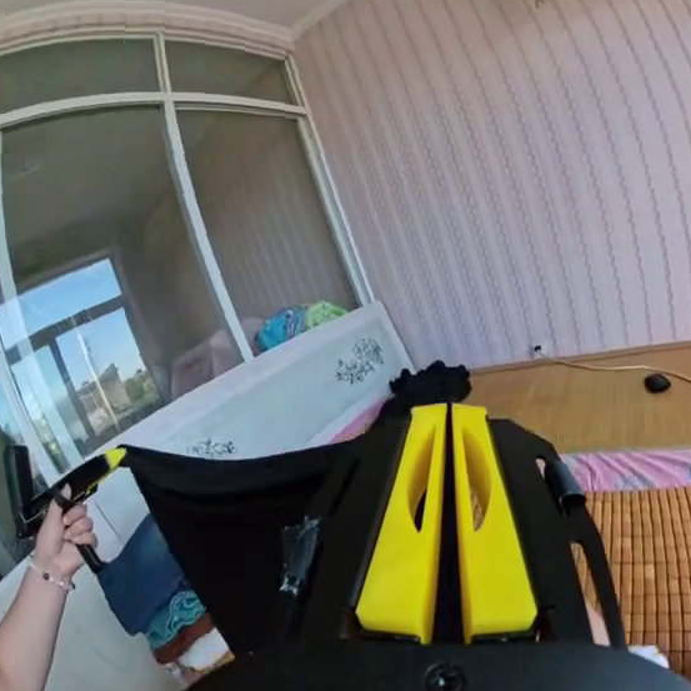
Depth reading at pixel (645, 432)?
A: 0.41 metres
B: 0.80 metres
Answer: B
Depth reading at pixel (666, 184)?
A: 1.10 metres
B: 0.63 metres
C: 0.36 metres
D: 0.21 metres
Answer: A
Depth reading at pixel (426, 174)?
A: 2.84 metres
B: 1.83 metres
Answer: B
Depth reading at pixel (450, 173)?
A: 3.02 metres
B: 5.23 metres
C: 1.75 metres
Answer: C
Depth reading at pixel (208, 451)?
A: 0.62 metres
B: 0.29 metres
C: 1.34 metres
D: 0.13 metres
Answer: C
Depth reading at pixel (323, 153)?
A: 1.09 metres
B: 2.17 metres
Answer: B
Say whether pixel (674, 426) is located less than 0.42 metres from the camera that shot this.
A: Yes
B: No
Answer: B
